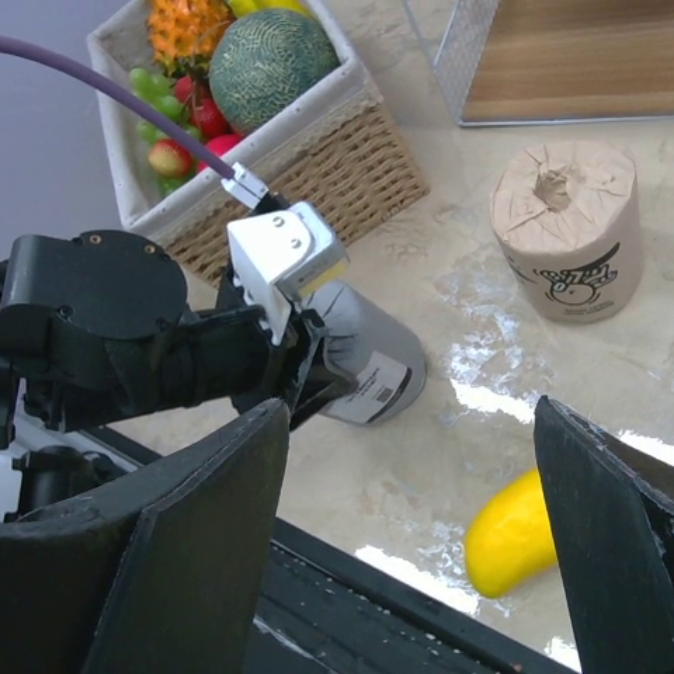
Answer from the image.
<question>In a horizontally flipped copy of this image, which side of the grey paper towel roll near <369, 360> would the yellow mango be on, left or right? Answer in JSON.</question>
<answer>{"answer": "left"}</answer>
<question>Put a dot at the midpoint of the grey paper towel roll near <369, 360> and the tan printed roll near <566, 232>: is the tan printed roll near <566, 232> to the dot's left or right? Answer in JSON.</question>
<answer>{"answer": "right"}</answer>
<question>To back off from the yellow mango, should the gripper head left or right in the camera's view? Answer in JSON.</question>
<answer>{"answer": "left"}</answer>
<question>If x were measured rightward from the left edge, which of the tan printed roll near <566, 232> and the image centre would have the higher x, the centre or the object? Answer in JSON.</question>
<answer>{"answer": "the object"}</answer>
